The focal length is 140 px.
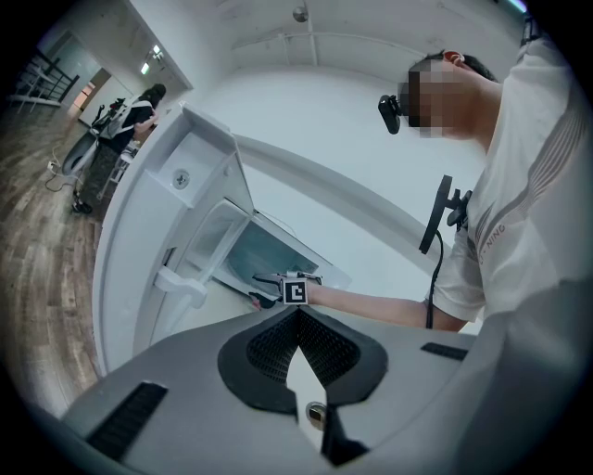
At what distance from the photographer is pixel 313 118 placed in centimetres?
88.9

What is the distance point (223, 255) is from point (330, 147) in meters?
0.88

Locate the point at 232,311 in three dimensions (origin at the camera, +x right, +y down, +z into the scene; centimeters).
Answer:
(-17.4, 19.7, 32.6)

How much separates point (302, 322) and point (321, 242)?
76.6 centimetres

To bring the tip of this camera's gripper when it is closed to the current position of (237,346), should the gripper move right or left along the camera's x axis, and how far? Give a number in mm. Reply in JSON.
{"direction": "left", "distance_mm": 36}

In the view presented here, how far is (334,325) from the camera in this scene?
0.245 ft

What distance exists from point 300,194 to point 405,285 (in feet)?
2.96

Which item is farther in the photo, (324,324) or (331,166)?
(331,166)

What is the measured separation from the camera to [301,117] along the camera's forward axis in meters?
0.91

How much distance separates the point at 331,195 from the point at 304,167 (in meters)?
0.28

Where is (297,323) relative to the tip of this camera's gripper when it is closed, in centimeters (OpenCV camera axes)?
(-0.8, 1.4, -1.1)

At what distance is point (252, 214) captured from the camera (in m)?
0.40

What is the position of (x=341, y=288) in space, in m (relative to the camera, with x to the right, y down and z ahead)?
(0.163, 0.194, 0.491)

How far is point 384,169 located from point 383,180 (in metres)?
0.09

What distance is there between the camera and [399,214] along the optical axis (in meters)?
0.70

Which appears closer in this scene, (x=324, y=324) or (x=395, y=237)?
(x=324, y=324)

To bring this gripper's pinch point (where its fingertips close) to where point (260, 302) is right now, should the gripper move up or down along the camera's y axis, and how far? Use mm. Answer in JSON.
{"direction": "down", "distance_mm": 129}

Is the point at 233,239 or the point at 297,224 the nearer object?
the point at 233,239

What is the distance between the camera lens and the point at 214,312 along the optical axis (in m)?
0.28

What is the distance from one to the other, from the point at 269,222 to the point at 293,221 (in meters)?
0.50

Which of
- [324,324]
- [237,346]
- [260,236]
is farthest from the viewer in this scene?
[260,236]

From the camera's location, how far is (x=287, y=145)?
0.86 metres

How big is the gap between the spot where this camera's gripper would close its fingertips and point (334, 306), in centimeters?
22.4

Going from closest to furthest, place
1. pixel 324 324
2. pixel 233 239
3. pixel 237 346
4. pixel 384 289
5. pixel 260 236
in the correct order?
pixel 237 346, pixel 324 324, pixel 233 239, pixel 260 236, pixel 384 289

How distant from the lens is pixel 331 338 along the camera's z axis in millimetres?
69

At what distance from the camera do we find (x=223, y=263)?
40.1 cm

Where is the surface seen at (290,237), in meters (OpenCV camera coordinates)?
(-0.023, 0.003, 0.441)
